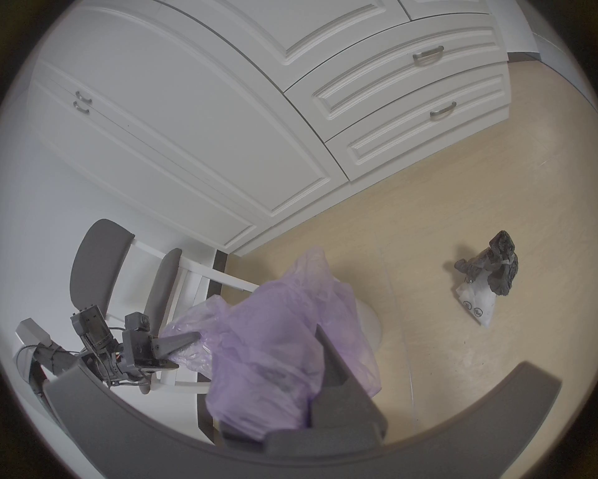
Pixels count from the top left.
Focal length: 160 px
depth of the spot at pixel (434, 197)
402 mm
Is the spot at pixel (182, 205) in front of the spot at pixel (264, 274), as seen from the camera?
Yes
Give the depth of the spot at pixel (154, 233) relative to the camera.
675 mm
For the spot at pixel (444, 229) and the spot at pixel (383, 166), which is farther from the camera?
The spot at pixel (383, 166)
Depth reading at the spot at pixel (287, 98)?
332 mm
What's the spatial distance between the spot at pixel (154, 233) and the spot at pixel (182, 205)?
293 mm
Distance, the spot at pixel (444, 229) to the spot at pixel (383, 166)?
299 mm
